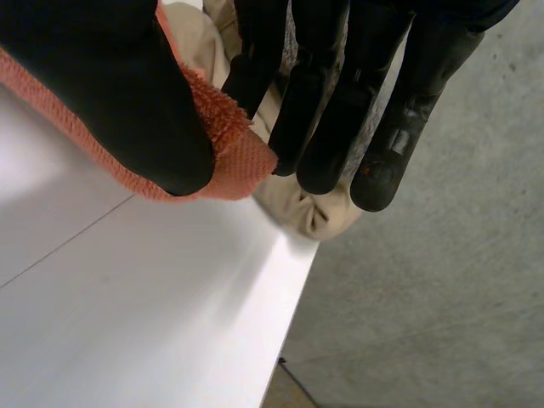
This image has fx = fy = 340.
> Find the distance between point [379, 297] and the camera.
I'd say 83.1 centimeters.
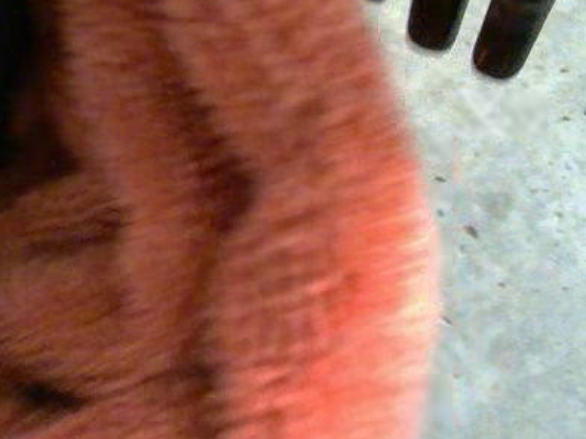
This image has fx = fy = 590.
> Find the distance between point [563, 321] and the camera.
I'd say 52.2 centimeters.
